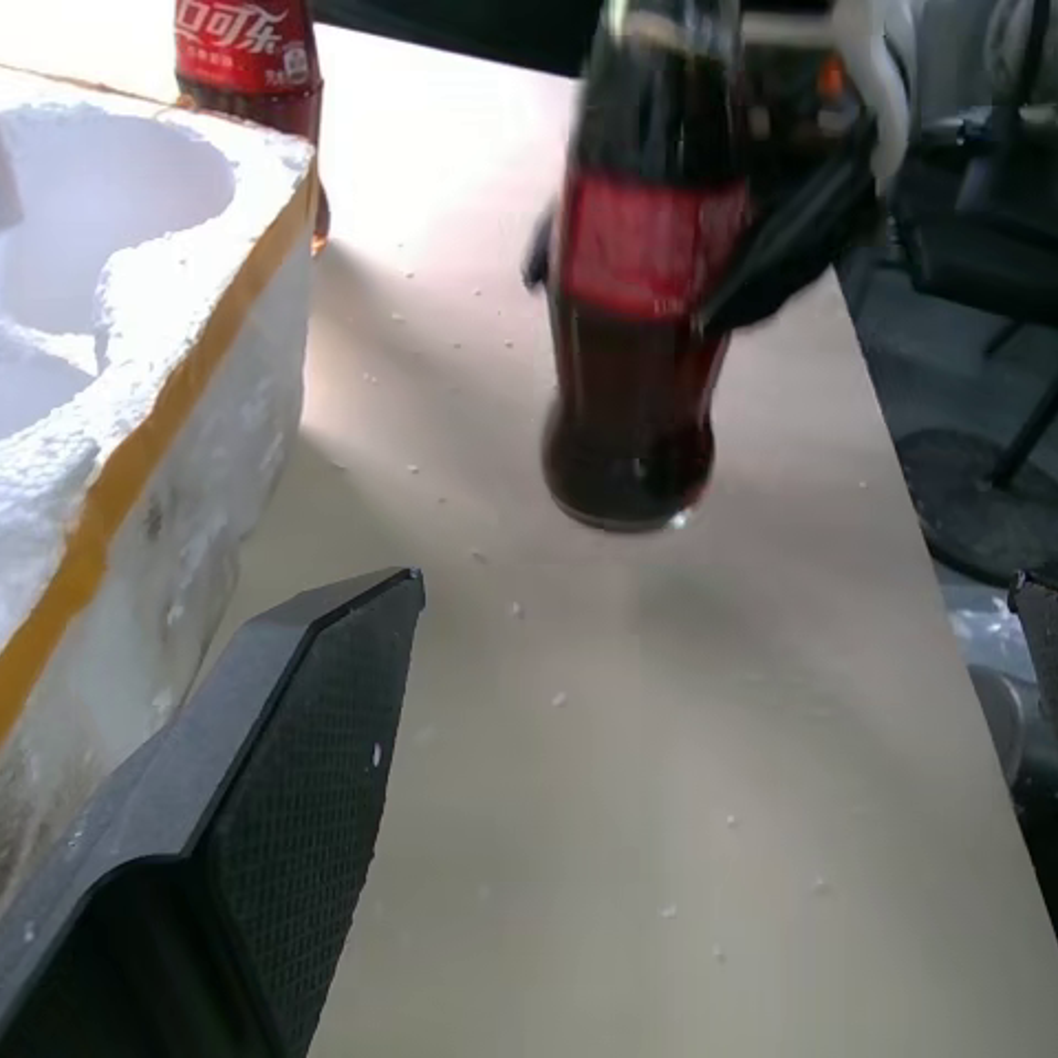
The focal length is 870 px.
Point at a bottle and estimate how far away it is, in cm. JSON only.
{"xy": [245, 56], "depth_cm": 32.0}
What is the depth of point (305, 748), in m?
0.071
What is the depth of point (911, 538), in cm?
33.9
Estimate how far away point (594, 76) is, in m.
0.215
